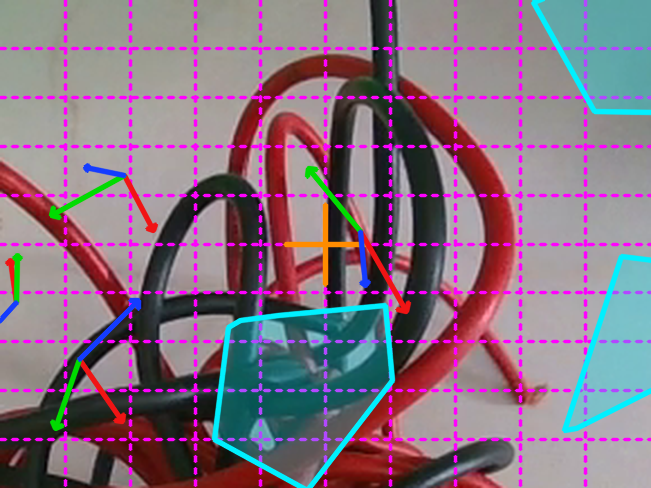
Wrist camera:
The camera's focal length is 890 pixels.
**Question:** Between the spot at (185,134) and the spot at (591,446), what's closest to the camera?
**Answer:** spot at (591,446)

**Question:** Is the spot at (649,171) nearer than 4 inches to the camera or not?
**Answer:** no

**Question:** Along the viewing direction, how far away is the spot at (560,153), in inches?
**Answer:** 8.6

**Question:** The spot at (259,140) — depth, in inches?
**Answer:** 8.8

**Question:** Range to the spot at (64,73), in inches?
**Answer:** 9.3

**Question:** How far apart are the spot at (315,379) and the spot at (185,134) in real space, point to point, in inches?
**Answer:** 5.4

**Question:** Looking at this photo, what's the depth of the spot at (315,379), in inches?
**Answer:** 3.9

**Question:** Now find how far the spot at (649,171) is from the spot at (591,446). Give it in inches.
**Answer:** 2.8

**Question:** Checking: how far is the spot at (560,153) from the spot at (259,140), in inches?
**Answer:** 2.8

